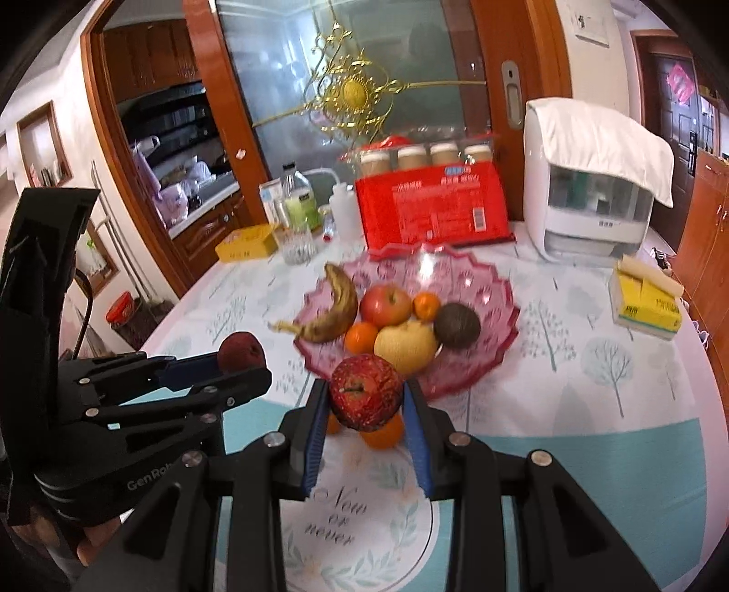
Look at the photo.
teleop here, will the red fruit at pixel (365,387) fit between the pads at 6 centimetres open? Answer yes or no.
Yes.
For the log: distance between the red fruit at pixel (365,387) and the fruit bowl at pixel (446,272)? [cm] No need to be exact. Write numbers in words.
Thirty-four centimetres.
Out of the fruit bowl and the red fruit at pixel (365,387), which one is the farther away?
The fruit bowl.
